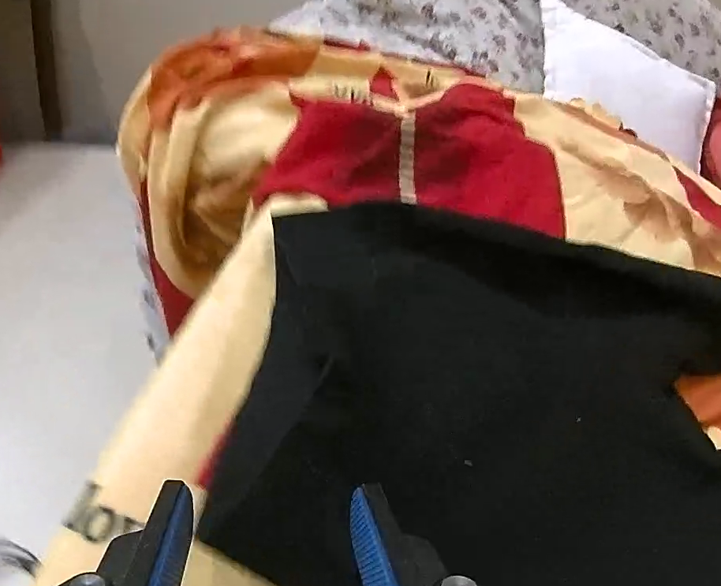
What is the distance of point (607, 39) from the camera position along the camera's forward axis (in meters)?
0.775

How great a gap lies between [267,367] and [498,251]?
15.8cm

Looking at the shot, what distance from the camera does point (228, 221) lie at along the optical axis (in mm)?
464

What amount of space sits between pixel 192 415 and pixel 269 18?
4.296 feet

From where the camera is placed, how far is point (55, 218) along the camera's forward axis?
1114 millimetres

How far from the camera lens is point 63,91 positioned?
138.6 centimetres

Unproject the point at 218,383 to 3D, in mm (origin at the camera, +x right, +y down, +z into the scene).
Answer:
(-67, 43, 222)

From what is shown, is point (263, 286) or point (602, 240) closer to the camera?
point (263, 286)

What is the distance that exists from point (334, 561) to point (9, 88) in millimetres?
1880

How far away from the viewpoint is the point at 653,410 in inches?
9.45

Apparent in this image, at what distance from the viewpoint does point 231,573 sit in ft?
0.518

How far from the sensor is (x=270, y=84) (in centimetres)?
47.1

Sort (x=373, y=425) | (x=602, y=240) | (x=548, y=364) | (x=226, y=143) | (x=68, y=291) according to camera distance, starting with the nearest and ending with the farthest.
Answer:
(x=373, y=425) < (x=548, y=364) < (x=602, y=240) < (x=226, y=143) < (x=68, y=291)

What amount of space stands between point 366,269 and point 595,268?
14.9cm

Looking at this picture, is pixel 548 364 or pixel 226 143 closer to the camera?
pixel 548 364

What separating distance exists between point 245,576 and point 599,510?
0.166m

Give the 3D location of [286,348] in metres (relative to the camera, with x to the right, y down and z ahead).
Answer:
(-0.035, 0.027, 0.231)

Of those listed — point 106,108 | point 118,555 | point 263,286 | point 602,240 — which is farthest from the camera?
point 106,108

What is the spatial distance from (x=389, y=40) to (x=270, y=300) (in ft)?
2.607

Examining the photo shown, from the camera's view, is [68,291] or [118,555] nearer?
[118,555]

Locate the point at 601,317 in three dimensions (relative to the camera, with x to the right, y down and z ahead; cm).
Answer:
(15.3, 0.9, 28.1)

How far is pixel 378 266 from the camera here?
278mm

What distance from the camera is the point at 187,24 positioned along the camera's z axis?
1.232 meters
